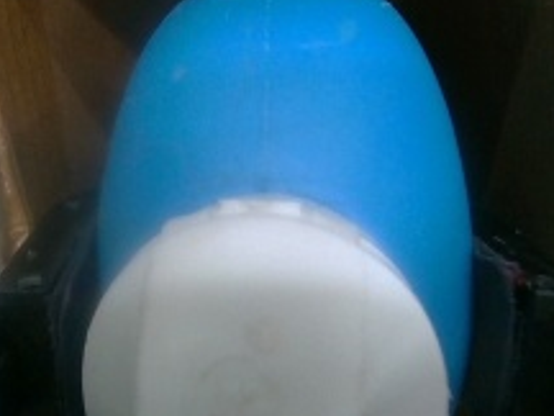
straight-line distance pixel (x=319, y=371) to the white cap seen at (x=268, y=353) - 0.6 cm
pixel (x=29, y=363) ↔ pixel (x=524, y=278) distance - 6.5 cm
